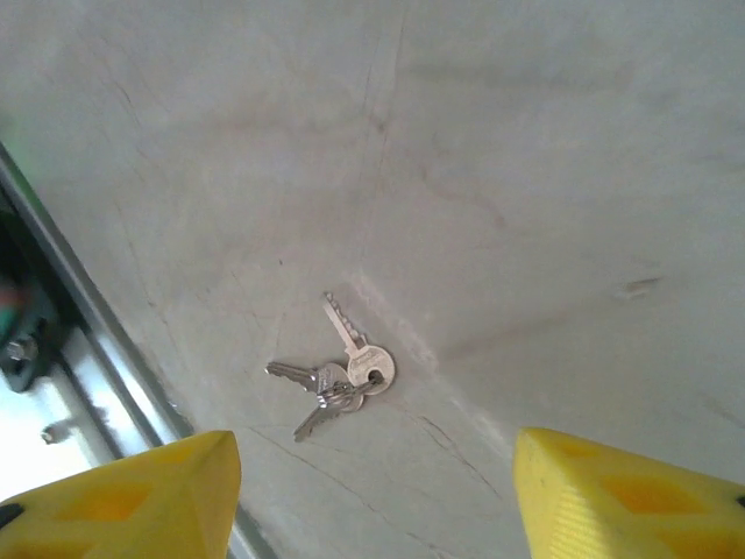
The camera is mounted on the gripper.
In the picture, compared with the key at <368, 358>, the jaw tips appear lower.
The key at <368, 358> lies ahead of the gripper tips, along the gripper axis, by 6 cm.
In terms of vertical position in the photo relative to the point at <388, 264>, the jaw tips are further down.
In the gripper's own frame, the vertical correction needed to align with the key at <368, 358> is 2 cm down.
